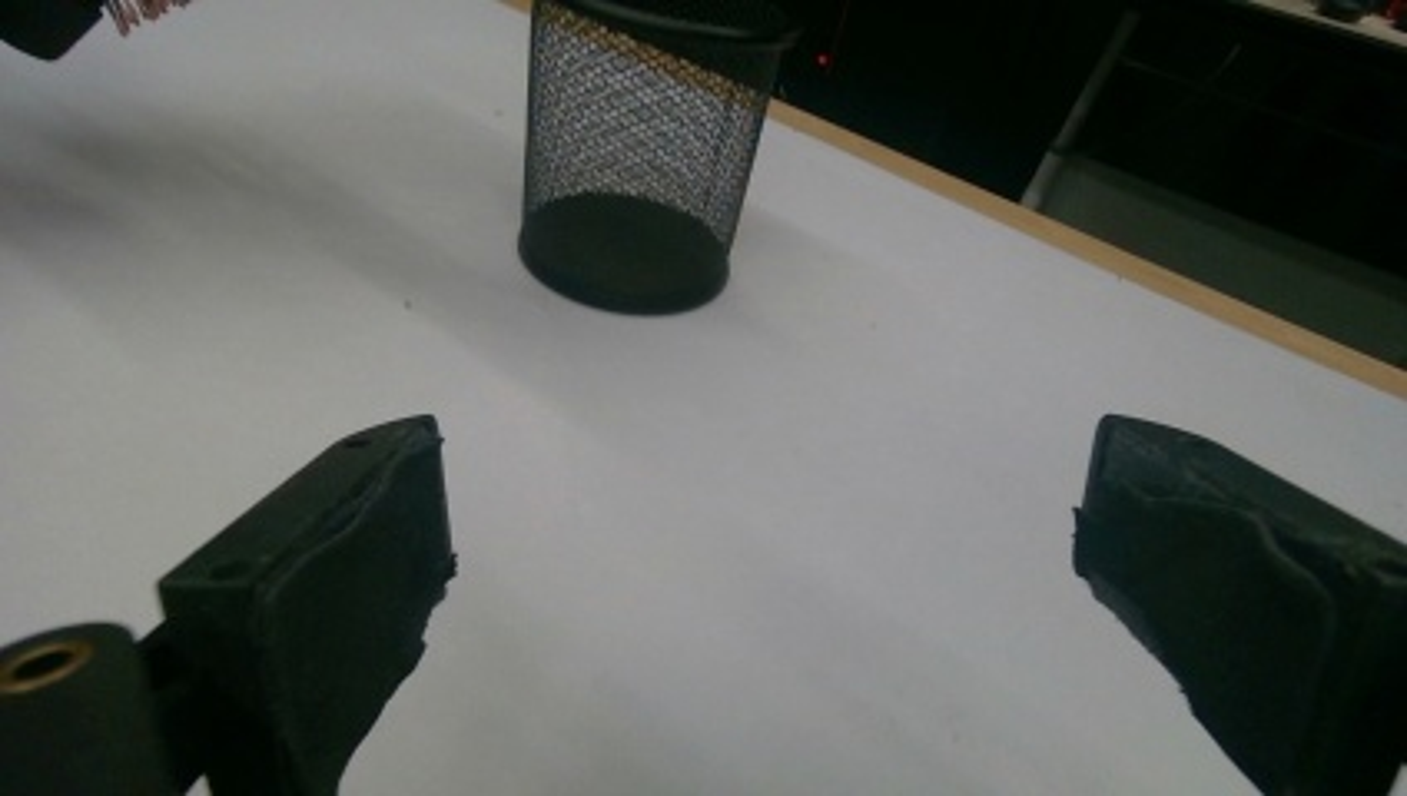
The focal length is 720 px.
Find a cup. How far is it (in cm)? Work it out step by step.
Location: (642, 150)
Endpoints: (527, 148), (752, 160)
Size in pixels = √((752 − 527)² + (160 − 148)²) = 225 px
Real size ≈ 7.6 cm
Distance from the camera = focal length × real size / size in pixels = 720 × 7.6 / 225 = 24.3 cm
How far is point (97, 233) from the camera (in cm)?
23.4
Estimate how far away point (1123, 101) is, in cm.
141.2
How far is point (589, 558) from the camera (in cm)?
17.8
